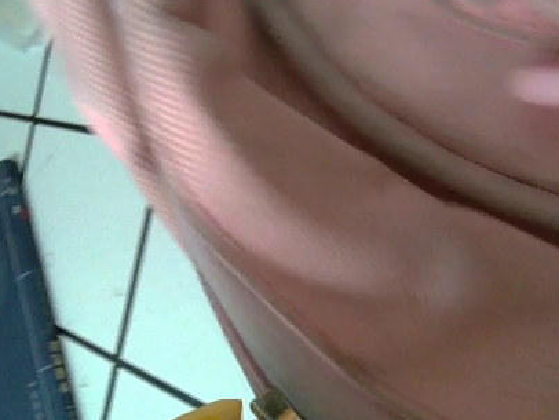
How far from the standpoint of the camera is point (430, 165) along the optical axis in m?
0.122

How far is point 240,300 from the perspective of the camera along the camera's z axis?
8.6cm

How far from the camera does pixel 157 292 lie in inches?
9.07

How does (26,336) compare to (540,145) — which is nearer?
(540,145)

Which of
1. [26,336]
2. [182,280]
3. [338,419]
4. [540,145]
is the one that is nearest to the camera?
[338,419]

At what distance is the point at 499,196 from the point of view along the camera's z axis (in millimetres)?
118

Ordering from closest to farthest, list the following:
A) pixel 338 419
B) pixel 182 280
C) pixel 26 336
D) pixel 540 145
pixel 338 419
pixel 540 145
pixel 182 280
pixel 26 336

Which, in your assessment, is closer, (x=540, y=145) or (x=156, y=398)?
(x=540, y=145)

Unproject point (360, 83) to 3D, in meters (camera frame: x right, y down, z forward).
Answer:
(0.018, -0.029, 0.129)

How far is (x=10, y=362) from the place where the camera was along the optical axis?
0.267 meters

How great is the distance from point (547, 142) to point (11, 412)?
0.266 m

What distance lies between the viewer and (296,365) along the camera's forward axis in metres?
0.082

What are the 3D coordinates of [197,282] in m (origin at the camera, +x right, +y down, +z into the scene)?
(-0.034, 0.030, 0.220)

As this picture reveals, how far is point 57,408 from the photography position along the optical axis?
24.7 cm

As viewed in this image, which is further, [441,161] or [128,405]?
[128,405]

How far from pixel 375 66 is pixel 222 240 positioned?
6.4cm

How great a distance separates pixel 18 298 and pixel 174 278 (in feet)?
0.329

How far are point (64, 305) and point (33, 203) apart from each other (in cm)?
6.0

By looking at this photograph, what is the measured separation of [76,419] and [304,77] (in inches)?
7.97

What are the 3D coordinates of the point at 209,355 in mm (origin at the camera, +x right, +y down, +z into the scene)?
(-28, 58, 213)

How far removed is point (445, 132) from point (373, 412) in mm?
69

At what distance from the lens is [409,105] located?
12.6 centimetres

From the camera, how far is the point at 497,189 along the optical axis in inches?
4.65
